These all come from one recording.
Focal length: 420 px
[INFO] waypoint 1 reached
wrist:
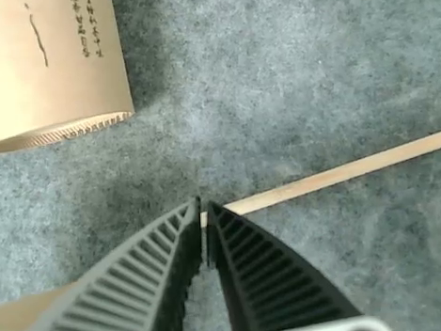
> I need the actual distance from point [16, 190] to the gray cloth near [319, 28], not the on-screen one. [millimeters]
129
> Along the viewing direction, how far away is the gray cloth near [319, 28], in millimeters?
147
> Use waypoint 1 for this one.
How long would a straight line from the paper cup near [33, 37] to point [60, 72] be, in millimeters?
11
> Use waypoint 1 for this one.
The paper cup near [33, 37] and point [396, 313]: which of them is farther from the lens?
point [396, 313]
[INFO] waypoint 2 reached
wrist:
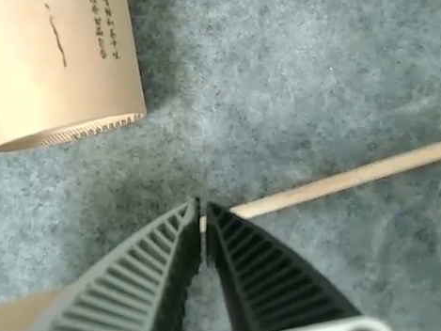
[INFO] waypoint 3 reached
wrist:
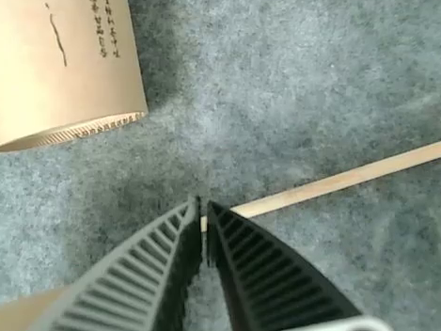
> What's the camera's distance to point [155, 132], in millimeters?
159
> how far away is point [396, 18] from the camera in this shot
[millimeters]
143
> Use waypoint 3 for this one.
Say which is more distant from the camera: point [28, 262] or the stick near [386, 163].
point [28, 262]
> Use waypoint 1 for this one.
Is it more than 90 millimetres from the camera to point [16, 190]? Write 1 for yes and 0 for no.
1
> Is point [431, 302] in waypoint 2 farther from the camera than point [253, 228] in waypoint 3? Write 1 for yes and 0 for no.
1
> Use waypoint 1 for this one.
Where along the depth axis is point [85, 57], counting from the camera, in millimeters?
120
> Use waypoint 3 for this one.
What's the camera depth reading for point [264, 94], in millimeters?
152
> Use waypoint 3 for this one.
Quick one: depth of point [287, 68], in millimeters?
150
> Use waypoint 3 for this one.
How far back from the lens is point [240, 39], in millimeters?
153
